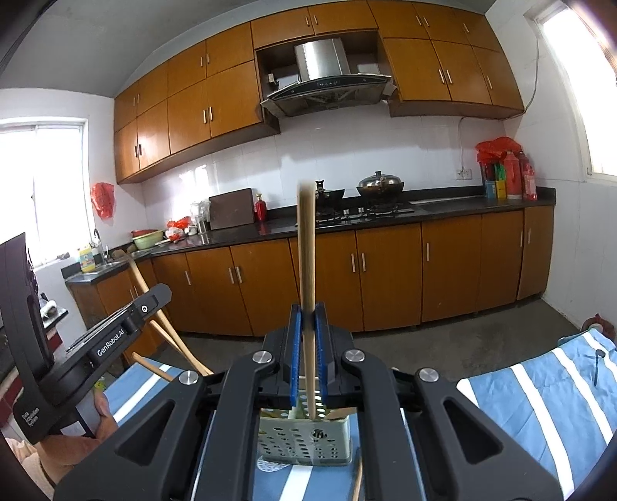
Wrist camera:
Need depth of the pale green perforated utensil holder at pixel (305, 439) from the camera. 0.21 m
Farther one, the point at (289, 171) or the point at (264, 451)? The point at (289, 171)
Can you tell how far the point at (460, 158) is from the camera? 1.54 m
The point at (395, 316) — depth? 1.39 m
depth of the point at (480, 171) 1.52 m
Out of the point at (361, 56) and the point at (106, 283), which one is the farther away? The point at (361, 56)
Can you measure the point at (395, 316) to the pale green perforated utensil holder at pixel (305, 439)? 1.32 m
